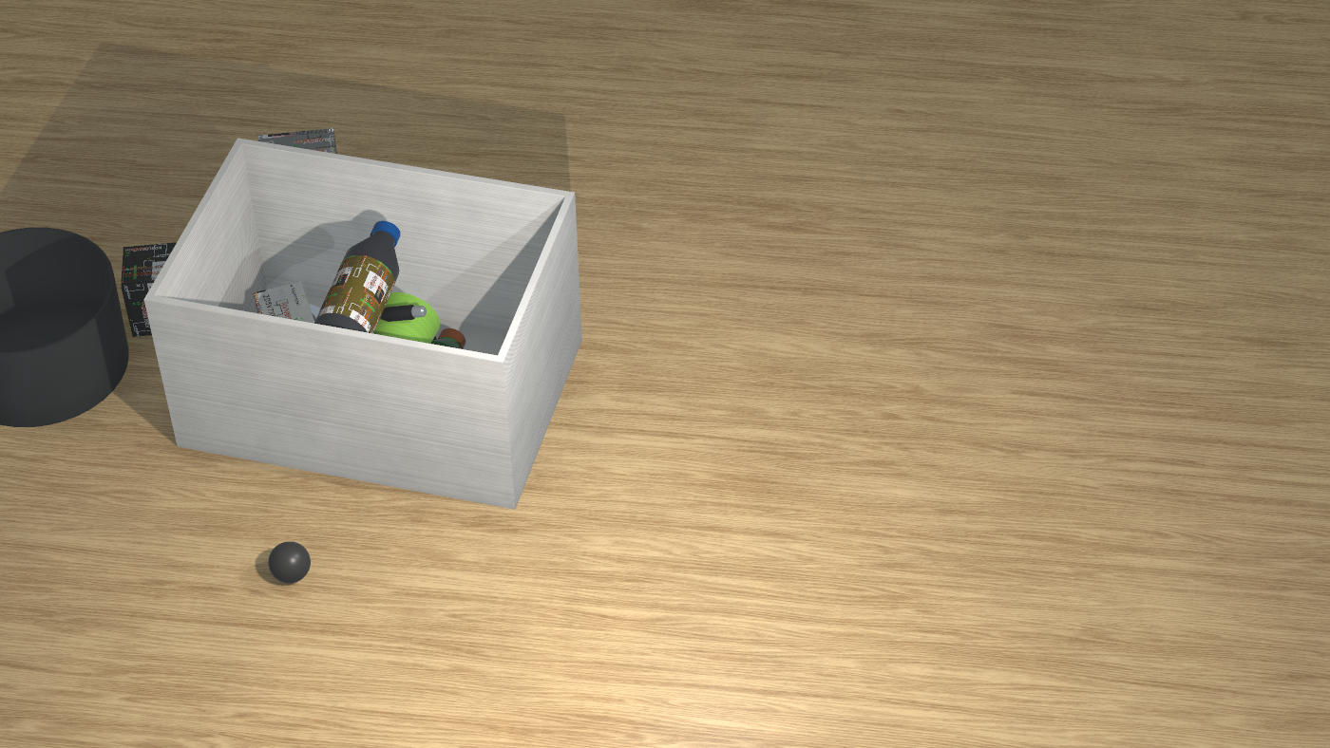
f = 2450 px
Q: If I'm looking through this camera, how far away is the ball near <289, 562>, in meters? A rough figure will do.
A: 2.5 m
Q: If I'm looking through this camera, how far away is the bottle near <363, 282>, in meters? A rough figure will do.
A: 2.5 m
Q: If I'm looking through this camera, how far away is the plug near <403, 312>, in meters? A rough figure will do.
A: 2.6 m
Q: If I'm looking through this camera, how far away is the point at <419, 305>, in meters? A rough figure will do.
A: 2.6 m
